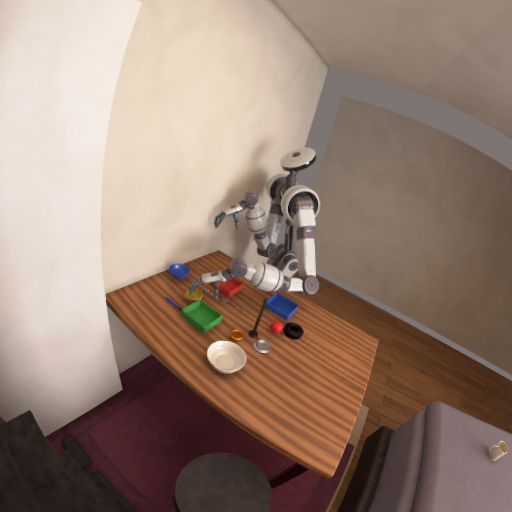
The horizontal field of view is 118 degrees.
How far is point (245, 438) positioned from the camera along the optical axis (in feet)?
4.387

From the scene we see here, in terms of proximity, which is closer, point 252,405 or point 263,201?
point 252,405

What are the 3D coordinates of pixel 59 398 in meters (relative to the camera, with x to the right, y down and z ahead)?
(-1.047, 0.759, 0.880)

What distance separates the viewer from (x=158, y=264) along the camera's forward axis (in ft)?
4.706

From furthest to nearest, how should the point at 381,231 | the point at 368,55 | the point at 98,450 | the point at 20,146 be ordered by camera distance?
1. the point at 381,231
2. the point at 368,55
3. the point at 98,450
4. the point at 20,146

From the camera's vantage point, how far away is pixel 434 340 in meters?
2.889

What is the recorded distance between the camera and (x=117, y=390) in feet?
4.278

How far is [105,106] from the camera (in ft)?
2.015

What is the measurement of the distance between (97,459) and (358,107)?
179.80 inches

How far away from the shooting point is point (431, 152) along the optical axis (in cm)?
258.1

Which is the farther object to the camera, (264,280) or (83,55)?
(264,280)

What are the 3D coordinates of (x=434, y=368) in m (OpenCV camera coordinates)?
(2.237, 1.410, 2.342)

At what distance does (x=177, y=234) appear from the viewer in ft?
4.806

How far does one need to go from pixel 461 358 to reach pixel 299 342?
330.1cm

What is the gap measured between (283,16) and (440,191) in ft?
9.418

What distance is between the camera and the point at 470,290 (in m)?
2.681

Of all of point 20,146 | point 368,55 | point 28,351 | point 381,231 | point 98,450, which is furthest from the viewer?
point 381,231

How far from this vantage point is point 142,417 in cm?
126.0

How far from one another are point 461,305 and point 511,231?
4.424ft

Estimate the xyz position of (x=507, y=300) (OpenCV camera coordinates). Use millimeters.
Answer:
(3767, 667, 2329)

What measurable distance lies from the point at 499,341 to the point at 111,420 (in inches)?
197.26

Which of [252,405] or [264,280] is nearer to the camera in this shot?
[252,405]

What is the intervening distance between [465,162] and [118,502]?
4.609 m
